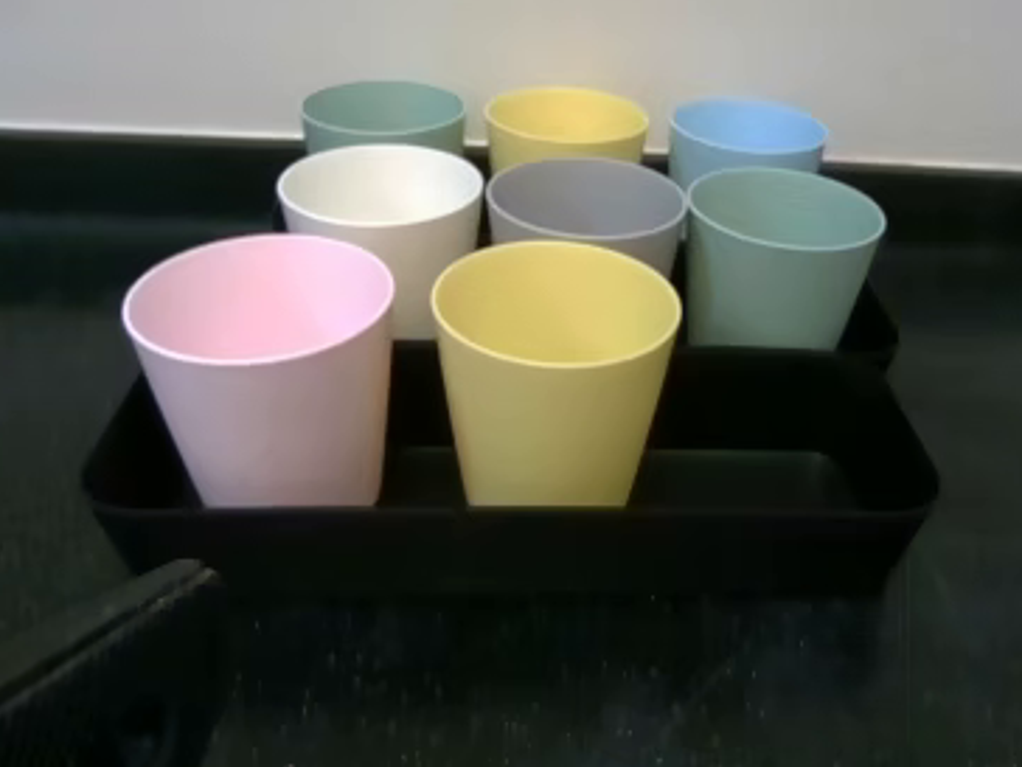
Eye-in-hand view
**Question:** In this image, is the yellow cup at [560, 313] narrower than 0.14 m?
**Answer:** yes

